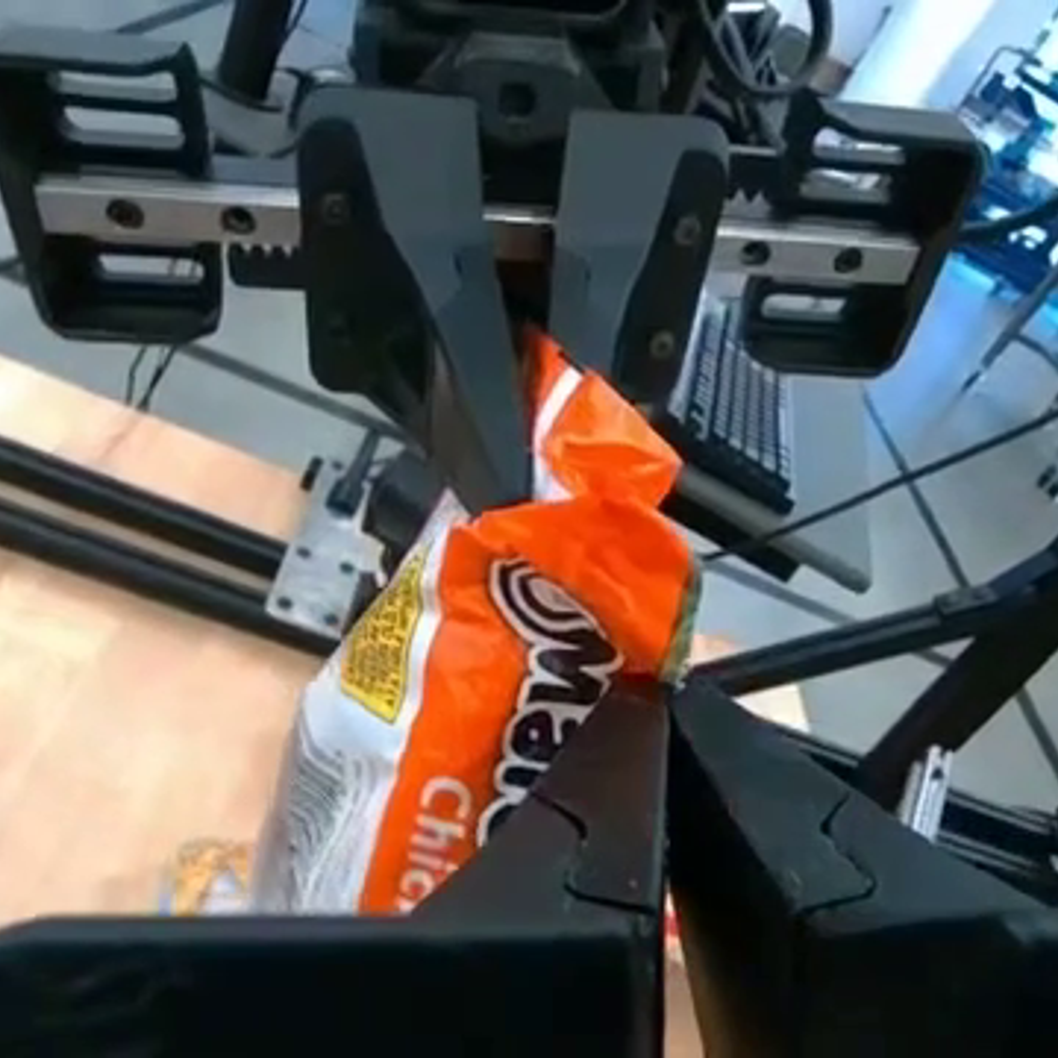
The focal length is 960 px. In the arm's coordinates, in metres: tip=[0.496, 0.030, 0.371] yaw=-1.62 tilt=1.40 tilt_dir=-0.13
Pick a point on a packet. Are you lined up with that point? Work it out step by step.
Packet: at (492, 677)
Going straight down, the gripper lands at: (648, 704)
Offset right in the image: about -0.017 m
Offset up in the image: about 0.002 m
Image right, in the arm's axes = (cos(yaw), sin(yaw)) = (cos(-1.62), sin(-1.62)) = (-0.049, -0.999)
Image up, in the arm's axes = (-sin(yaw), cos(yaw)) = (0.999, -0.049)
Move = offset right * image right + offset up * image up = -0.017 * (-0.049, -0.999) + 0.002 * (0.999, -0.049) = (0.003, 0.017) m
Target = tip + move = (0.496, 0.030) + (0.003, 0.017) = (0.499, 0.047) m
Distance to move = sqrt(0.003^2 + 0.017^2) = 0.017 m
Lined up (within 0.02 m)? 0.017 < 0.02, so yes
